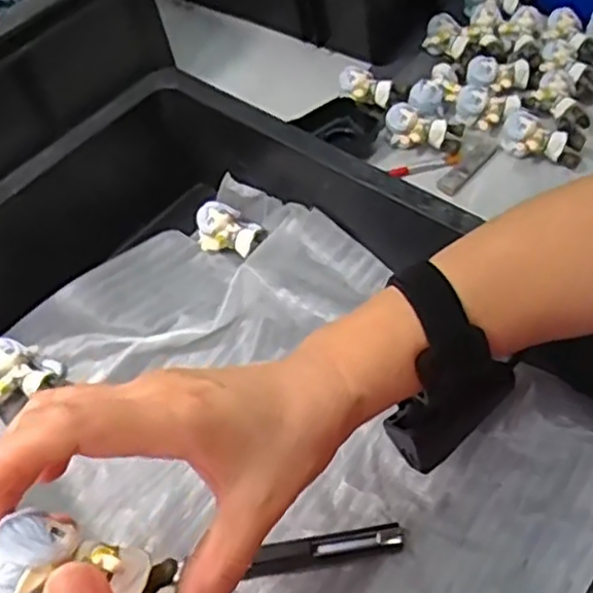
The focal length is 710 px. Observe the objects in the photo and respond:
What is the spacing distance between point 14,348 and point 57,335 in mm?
30

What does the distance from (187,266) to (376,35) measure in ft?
0.865

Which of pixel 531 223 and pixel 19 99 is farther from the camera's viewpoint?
pixel 19 99

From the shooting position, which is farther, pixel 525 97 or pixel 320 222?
pixel 525 97

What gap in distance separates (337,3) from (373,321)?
39.2cm

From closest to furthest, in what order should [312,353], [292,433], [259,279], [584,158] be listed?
[292,433]
[312,353]
[259,279]
[584,158]

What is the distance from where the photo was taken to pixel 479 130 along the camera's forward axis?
581 millimetres

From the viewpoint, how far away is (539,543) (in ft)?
1.222

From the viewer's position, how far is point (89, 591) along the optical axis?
0.215m

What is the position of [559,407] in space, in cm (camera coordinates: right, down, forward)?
(14.9, 6.3, 38.7)

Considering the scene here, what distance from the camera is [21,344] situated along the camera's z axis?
0.499 m

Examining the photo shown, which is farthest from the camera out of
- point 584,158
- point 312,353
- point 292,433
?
point 584,158

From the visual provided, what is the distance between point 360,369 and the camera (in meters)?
0.310

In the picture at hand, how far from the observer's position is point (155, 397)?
26.1cm

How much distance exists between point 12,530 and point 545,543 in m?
0.271

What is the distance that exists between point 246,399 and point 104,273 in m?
0.275

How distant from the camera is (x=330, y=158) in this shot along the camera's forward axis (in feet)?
1.558

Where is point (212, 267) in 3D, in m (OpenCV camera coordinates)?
(-0.059, -0.020, 0.540)

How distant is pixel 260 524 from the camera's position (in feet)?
0.877

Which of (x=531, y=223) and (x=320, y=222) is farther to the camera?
(x=320, y=222)

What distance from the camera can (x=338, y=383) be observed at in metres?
0.306

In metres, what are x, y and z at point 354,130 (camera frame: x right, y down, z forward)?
(0.049, -0.135, 0.599)

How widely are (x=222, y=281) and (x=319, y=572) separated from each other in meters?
0.225
